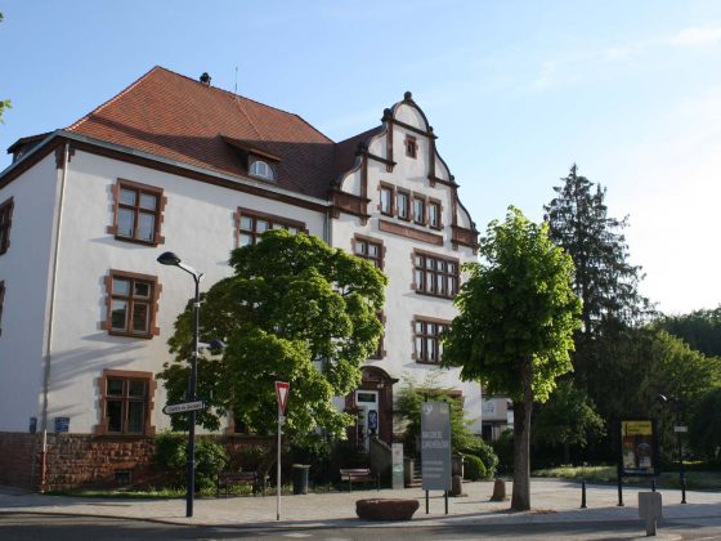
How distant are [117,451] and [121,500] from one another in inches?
143

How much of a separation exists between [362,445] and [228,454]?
20.4ft

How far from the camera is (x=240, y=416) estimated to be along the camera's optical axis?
2302 centimetres

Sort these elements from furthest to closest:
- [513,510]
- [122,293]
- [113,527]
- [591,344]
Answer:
[591,344]
[122,293]
[513,510]
[113,527]

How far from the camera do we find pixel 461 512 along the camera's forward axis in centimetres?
2025

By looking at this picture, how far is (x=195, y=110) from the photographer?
3284 cm

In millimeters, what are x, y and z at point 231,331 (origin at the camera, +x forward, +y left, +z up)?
(24842, 4256, -2010)

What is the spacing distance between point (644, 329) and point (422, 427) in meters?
34.2

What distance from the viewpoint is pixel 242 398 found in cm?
2233

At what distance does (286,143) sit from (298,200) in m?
4.69

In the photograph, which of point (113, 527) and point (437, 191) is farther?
point (437, 191)

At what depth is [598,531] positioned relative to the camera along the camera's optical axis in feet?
55.0

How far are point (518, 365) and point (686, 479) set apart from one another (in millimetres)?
18977

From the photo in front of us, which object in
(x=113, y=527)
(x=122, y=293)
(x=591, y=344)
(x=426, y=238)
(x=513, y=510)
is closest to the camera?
(x=113, y=527)

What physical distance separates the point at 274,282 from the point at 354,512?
25.8ft

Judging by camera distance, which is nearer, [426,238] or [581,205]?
[426,238]

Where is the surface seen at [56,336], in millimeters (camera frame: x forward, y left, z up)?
(24583, 9921, -2159)

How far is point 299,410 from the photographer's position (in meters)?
22.9

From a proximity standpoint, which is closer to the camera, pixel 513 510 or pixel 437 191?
pixel 513 510

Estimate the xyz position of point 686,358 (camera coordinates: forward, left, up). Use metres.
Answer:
(59.39, -25.60, -6.91)

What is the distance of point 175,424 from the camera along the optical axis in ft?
79.0

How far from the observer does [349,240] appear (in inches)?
1337

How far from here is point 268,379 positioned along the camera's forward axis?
2233 centimetres
